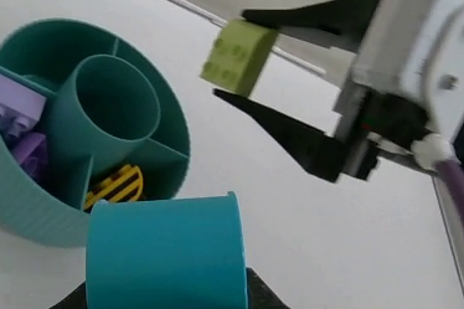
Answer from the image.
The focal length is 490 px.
Which way does the purple lego at [16, 107] slide in the picture if it's pulled toward the teal curved lego at [165, 283], left or right?

Right.

If a strip of tape covers one side edge of the picture far enough to hide the purple lego at [16, 107] but not the lime green brick at [243, 45], which edge is it on: right or left?

Left.

Is pulling the teal curved lego at [165, 283] to the right in the photo a way to move it away from the lime green brick at [243, 45]?

No.

If a photographer sorted just the teal curved lego at [165, 283] and the lime green brick at [243, 45] into near and far layers, would the lime green brick at [243, 45] go in the background or the foreground?

The background.

